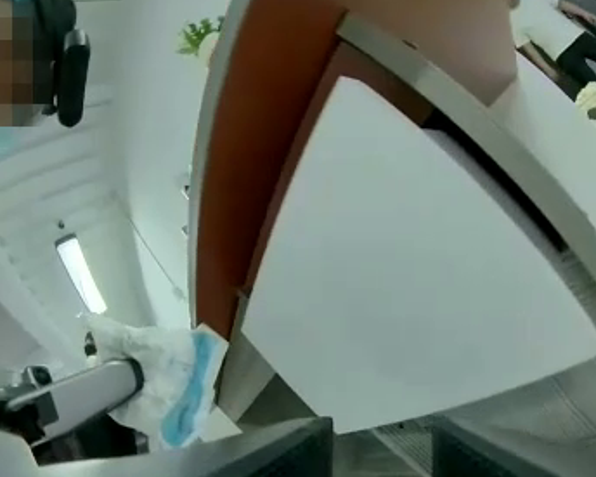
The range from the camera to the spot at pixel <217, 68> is 9.6 cm.
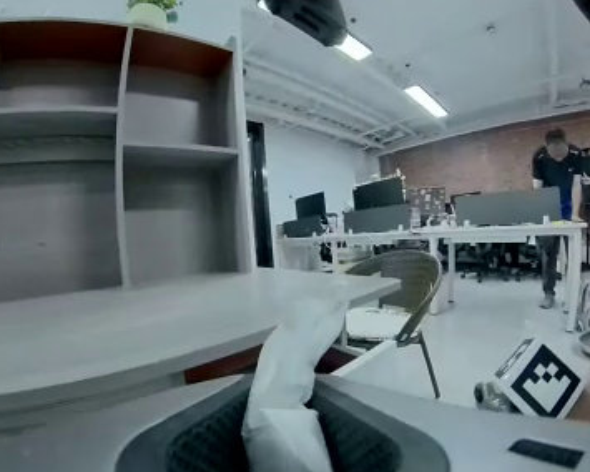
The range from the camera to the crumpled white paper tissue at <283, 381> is 7.9 cm.
